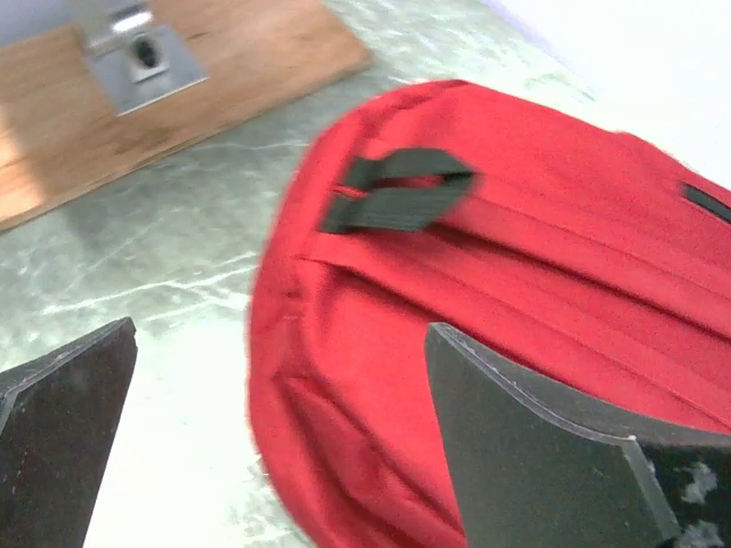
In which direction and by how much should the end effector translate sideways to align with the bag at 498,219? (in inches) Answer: right 4.5 in
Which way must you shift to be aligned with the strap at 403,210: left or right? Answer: right
